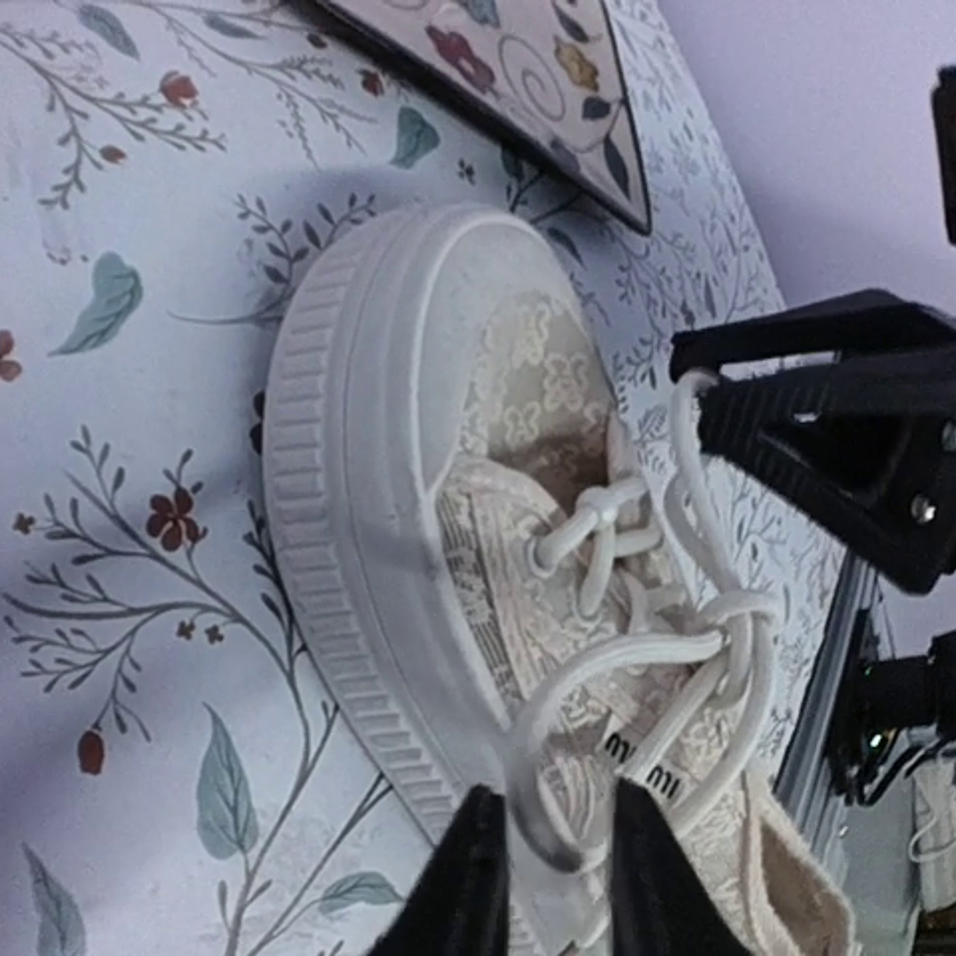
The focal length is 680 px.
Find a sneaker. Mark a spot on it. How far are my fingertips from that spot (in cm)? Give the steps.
Where the fingertips would meet: at (560, 812), depth ~ 9.4 cm
Sneaker: at (508, 638), depth ~ 12.8 cm
Ahead = object depth - fingertip depth = 12.8 - 9.4 = 3.4 cm
Right of the fingertips ~ -1.0 cm
Down from the fingertips ~ -1.9 cm
Distance = sqrt(ahead**2 + right**2 + down**2) = sqrt(3.4**2 + (-1.0)**2 + (-1.9)**2) = 4.0 cm
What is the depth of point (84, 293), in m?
0.114
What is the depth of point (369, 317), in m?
0.130
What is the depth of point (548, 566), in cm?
14.0
